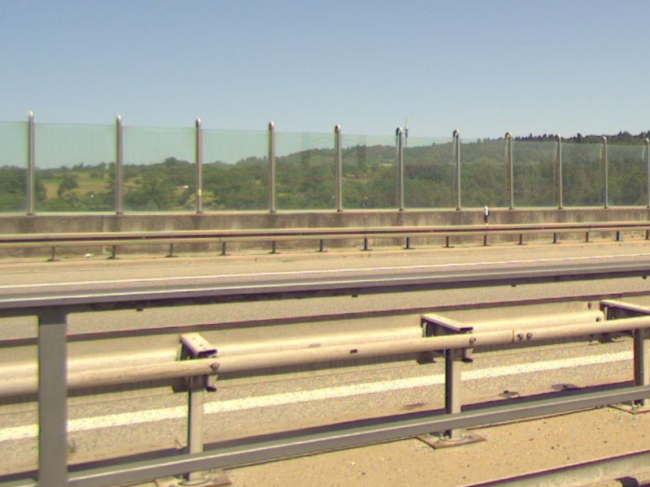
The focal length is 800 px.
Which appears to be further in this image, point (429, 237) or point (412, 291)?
point (429, 237)

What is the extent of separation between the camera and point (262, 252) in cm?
2206

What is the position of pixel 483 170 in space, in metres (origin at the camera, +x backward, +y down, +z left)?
(-61.35, -5.39, -12.26)

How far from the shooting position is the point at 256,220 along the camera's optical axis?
2371cm

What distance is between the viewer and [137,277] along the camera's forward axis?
15819 millimetres

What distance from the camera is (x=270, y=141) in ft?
78.0

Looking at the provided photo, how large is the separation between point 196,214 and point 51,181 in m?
3.57

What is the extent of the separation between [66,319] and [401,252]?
11840mm

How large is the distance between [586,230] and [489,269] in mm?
13031

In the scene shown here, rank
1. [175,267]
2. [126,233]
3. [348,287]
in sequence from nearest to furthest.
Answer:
[348,287] < [175,267] < [126,233]

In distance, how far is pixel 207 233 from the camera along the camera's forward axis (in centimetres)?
2211

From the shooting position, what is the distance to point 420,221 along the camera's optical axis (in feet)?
78.7

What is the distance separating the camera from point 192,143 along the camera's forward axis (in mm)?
23182

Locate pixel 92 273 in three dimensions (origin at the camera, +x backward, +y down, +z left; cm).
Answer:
(-1721, 52, 442)

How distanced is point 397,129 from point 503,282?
1261 cm

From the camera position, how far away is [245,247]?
75.1 ft

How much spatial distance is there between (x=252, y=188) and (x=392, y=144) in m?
4.56

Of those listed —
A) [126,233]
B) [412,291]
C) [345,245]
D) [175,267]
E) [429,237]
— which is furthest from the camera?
[429,237]

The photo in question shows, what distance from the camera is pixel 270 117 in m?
23.6

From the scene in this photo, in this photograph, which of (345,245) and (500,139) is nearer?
(345,245)

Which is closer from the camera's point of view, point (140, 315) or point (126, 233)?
point (140, 315)

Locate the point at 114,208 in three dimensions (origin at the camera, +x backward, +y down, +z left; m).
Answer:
(-22.61, -0.94, 5.33)

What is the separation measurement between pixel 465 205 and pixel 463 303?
1522cm
